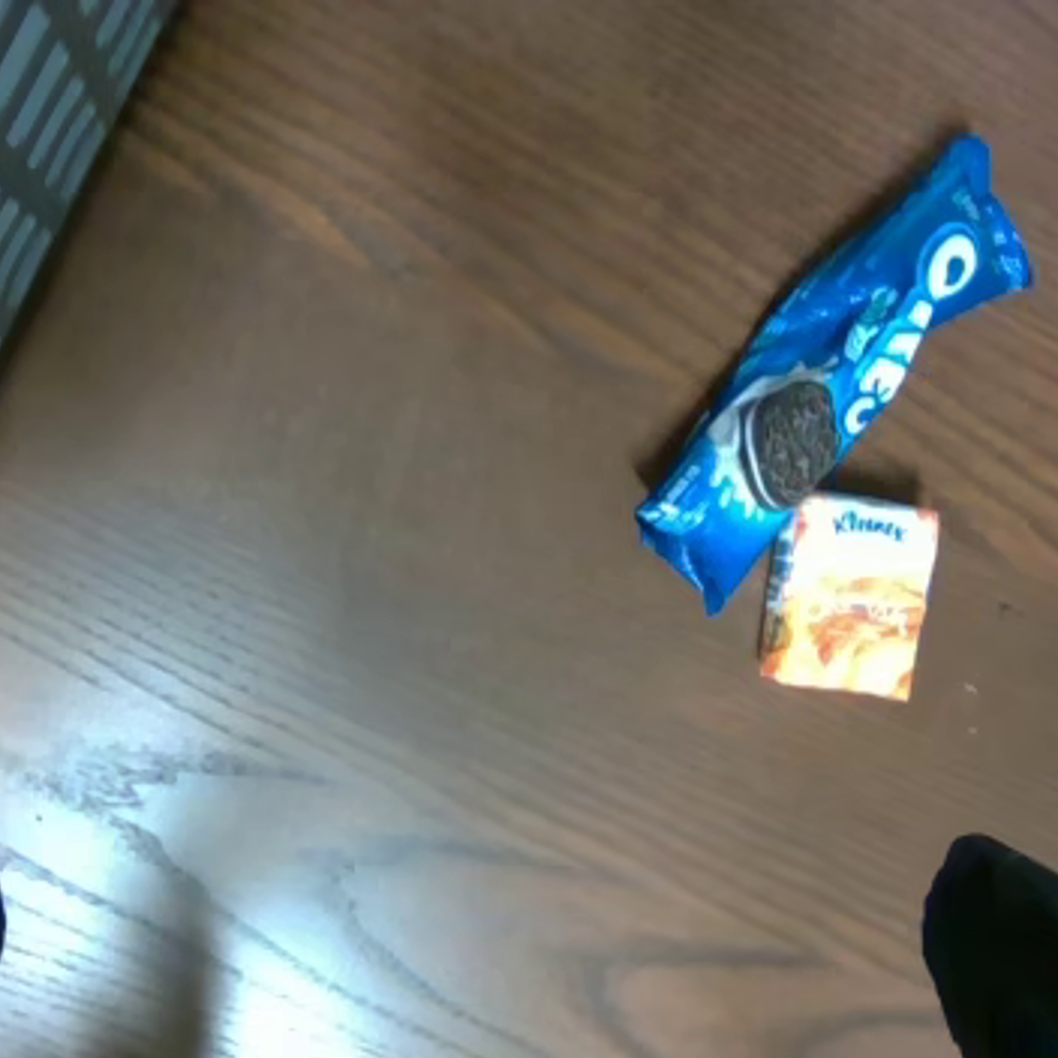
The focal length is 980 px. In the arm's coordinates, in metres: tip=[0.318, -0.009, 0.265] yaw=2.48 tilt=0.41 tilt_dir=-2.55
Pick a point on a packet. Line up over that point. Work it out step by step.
Packet: at (936, 259)
Going straight down, the gripper lands at: (354, 585)
Gap right in the image ≈ 0.199 m
Gap up in the image ≈ 0.118 m
Image right, in the arm's axes = (cos(yaw), sin(yaw)) = (cos(2.48), sin(2.48)) = (-0.789, 0.614)
Image up, in the arm's axes = (-sin(yaw), cos(yaw)) = (-0.614, -0.789)
Move = gap right × image right + gap up × image up = 0.199 × (-0.789, 0.614) + 0.118 × (-0.614, -0.789) = (-0.229, 0.029) m
New position = tip + move = (0.318, -0.009) + (-0.229, 0.029) = (0.089, 0.020) m
Length of the move = √((-0.229)² + 0.029²) = 0.231 m
Lined up before the move (within 0.02 m)? 0.231 ≥ 0.02, so no
